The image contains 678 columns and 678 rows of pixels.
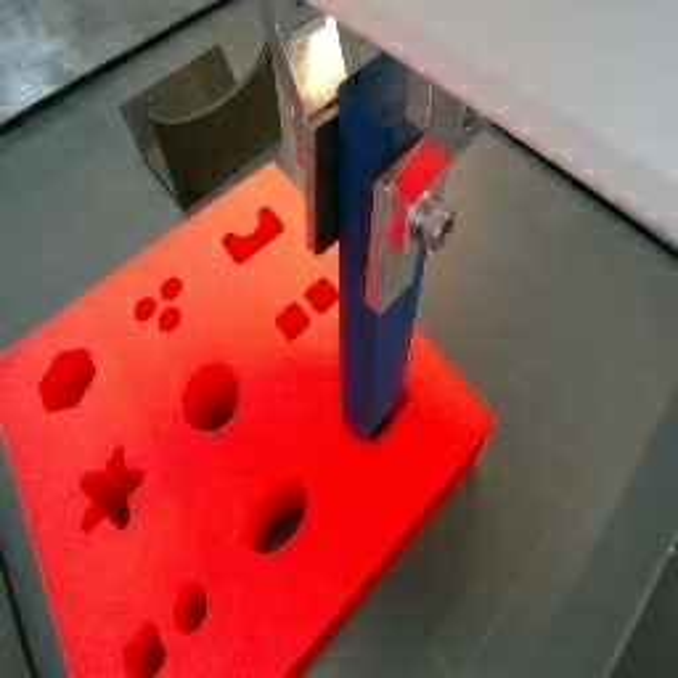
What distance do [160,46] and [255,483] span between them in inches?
18.94

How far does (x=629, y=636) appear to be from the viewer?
0.232 metres

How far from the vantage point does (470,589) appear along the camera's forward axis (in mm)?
247

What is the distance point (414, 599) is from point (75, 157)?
455 mm

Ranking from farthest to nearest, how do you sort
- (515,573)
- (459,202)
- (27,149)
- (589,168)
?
(27,149), (459,202), (515,573), (589,168)

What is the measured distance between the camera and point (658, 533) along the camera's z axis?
254 millimetres

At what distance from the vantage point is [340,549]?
21.3 centimetres

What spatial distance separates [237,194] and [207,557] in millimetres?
204

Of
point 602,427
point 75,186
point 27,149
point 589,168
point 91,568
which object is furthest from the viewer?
point 27,149

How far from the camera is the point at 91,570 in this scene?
0.698 ft

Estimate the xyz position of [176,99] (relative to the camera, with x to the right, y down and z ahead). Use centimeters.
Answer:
(-16.2, -19.0, 43.0)

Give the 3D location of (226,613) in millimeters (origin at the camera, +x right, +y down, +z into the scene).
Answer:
(-51, 100, 202)

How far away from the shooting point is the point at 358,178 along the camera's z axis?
128mm

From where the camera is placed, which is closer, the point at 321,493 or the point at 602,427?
the point at 321,493

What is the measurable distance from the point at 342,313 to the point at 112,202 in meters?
0.327

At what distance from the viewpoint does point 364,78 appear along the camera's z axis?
0.118 metres

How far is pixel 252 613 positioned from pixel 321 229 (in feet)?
0.479

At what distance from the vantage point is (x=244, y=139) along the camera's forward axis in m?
0.402

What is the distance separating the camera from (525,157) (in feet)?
1.316

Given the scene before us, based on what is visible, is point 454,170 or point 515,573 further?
point 454,170

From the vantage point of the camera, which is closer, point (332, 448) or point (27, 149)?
point (332, 448)

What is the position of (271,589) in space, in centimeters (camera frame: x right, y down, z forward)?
(-3.0, 9.3, 20.6)

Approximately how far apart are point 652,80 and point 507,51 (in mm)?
19
